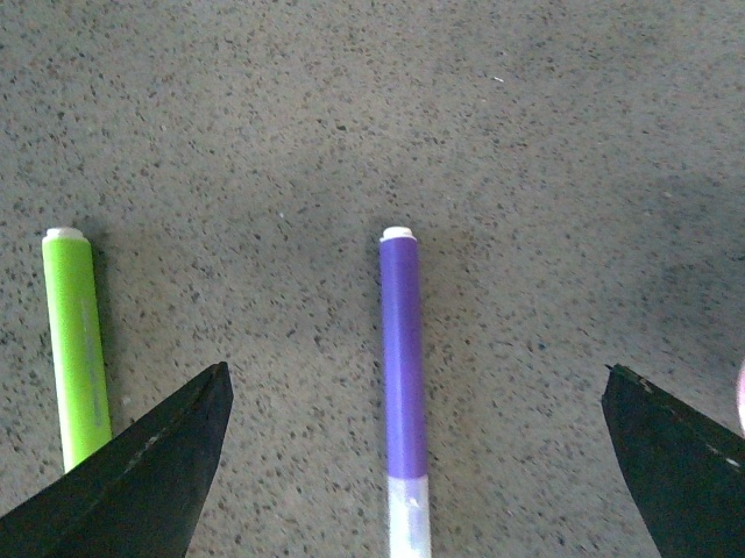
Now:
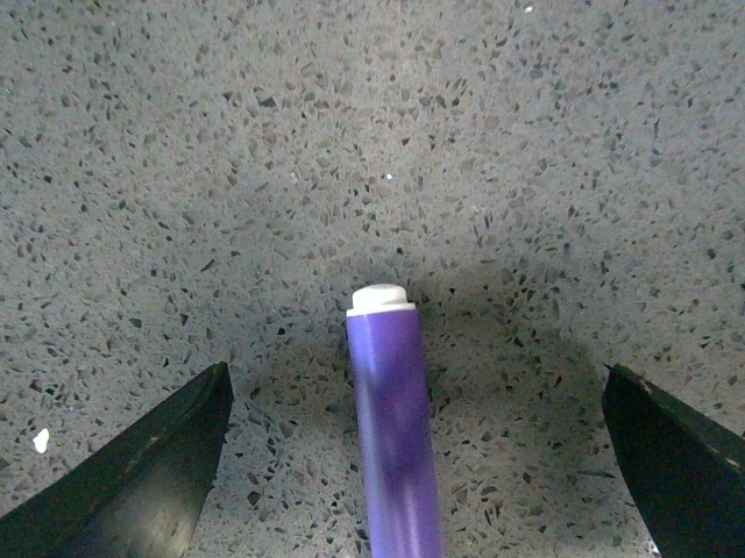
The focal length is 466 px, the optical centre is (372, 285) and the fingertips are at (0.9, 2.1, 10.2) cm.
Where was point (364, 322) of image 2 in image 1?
[391, 243]
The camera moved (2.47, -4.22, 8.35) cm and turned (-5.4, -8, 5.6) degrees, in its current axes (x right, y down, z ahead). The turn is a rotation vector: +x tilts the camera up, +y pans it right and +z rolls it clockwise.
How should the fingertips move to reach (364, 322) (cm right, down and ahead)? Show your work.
Same point in image 1: (391, 243)
Lens distortion: small
Without the rotation = (391, 243) rotated by (5.4, 8, -5.6) degrees = (451, 192)
Disparity in y = 192 - 322 = -130 px
Pixels from centre = 192 - 285 = -93 px
Depth = (focal length × move down - pixels from centre × move ahead) / disparity = (466 × (-4.22) - (-93) × 8.35) / (-130) = (-1966.52 - (-776.55)) / (-130) = -1189.97 / (-130) = 9.2 cm
Right of the camera = (x - centre x) × depth / focal length = (364 - 372) × 9.2 / 466 = -0.2 cm
Down from the camera = (y - centre y) × depth / focal length = (322 - 285) × 9.2 / 466 = 0.7 cm
Offset = (right, down, depth) - fingertips = (-0.2, 0.7, 9.2) - (0.9, 2.1, 10.2) = (-1.1, -1.4, -1.0) cm
Between the fingers? maybe
